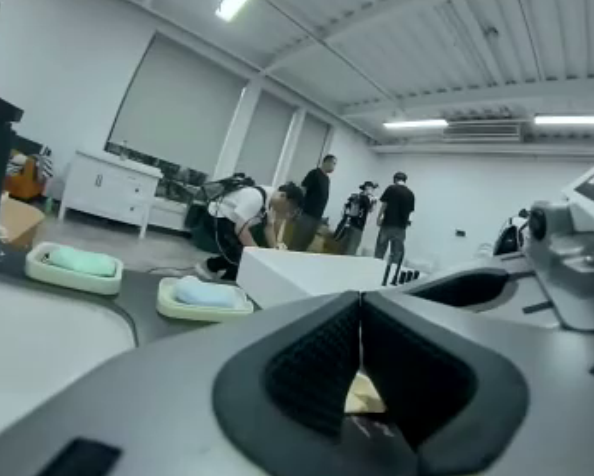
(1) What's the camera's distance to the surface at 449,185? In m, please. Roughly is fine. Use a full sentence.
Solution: In this image, the depth of the surface at 449,185 is roughly 3.9m.
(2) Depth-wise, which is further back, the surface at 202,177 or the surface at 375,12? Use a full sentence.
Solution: In terms of distance to the camera, between the surface at 202,177 and the surface at 375,12 the larger belongs to the surface at 202,177.
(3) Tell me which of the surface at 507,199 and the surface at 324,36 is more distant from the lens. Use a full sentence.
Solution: Checking the surface at 507,199 against the surface at 324,36, the farther from the camera turns out to be the surface at 507,199.
